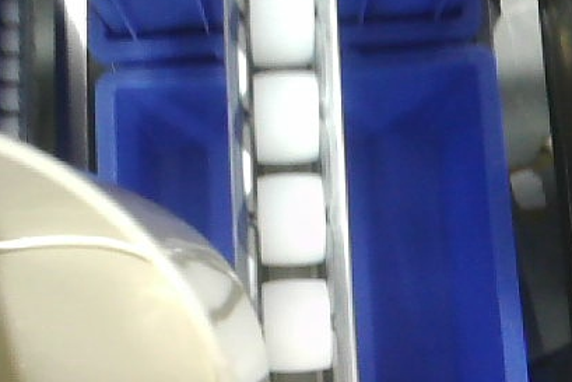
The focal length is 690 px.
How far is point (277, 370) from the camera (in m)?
0.227
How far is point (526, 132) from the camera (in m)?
1.096
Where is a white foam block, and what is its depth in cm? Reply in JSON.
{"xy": [286, 95], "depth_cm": 23.3}
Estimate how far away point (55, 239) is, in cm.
16.7
